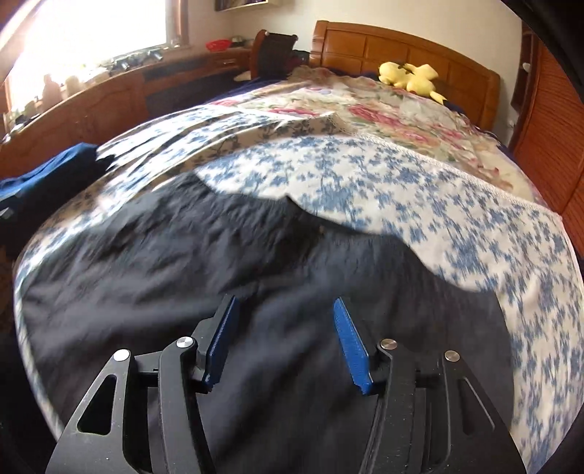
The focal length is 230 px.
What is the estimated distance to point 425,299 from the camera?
0.17m

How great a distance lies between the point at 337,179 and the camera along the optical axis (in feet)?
1.20

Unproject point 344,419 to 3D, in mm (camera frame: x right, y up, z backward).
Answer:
(37, -114, -106)

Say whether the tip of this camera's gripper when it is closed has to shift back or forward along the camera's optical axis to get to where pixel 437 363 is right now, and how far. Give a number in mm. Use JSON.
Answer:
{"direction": "back", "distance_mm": 67}

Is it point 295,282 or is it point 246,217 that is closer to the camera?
point 295,282

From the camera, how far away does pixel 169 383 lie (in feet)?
0.17

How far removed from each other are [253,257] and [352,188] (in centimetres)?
22.4

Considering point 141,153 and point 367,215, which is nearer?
point 367,215

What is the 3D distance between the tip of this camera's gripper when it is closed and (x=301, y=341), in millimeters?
34

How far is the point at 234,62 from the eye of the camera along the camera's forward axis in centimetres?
125.4

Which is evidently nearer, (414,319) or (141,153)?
(414,319)

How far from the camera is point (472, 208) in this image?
1.083ft

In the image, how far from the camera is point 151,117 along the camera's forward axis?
966 mm

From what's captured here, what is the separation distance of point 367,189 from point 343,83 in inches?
43.90

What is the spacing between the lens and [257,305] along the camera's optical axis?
167mm

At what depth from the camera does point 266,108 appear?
657mm

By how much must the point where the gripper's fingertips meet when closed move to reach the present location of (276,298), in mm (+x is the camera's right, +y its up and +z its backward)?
(-8, -7, -41)

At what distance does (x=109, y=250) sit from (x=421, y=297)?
0.31 m

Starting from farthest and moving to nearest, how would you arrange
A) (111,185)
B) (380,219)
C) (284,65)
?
(284,65)
(111,185)
(380,219)

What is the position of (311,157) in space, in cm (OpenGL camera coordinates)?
(5.1, 16.4, -41.6)

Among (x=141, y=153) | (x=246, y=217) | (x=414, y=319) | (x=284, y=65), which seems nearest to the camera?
(x=414, y=319)

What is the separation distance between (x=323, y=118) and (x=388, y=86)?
0.99 m

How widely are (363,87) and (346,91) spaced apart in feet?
0.69

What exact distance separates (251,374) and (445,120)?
53.51 inches

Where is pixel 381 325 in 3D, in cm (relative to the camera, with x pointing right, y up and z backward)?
(7.0, -6.1, -14.5)

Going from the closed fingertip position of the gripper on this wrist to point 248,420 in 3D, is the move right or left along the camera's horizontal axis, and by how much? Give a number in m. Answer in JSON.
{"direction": "left", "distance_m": 0.024}

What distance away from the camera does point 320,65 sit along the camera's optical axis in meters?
1.31
